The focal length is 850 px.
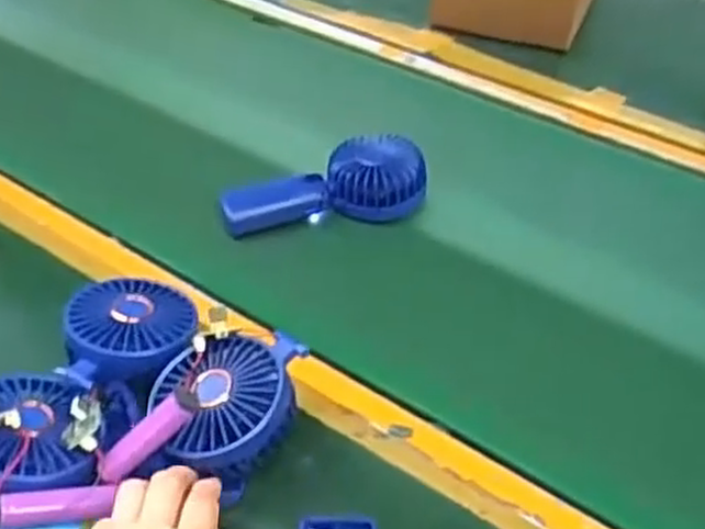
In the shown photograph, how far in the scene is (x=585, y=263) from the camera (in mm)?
891

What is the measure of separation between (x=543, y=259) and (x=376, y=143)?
0.842 feet

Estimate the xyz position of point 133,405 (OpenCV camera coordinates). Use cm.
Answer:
(-13.9, 9.0, 53.6)

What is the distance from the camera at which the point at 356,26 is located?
42.08 inches

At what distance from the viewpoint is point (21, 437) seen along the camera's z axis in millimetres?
489

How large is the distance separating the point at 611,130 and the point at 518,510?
0.482 metres

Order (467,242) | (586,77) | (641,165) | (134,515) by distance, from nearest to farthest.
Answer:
(134,515)
(641,165)
(467,242)
(586,77)

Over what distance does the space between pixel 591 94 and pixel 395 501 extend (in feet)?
1.904

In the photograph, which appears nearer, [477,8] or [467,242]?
[467,242]

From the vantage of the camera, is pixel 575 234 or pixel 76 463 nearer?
pixel 76 463

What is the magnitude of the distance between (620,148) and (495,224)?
0.150 m

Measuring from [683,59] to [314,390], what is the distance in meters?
0.672

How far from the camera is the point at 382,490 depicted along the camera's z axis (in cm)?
53.8

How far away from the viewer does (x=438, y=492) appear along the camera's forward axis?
1.717 ft

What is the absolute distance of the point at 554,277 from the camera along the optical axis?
906 mm

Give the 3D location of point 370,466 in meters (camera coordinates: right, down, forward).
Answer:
(0.012, 0.134, 0.557)

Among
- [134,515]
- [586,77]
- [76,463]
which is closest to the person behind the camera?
[134,515]

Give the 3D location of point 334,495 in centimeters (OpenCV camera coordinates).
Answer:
(-1.1, 14.7, 53.5)

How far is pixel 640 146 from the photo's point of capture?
847mm

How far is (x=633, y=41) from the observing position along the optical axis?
1.039 metres

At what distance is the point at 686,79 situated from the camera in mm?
965

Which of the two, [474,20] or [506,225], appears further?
[474,20]

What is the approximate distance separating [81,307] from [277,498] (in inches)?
7.25
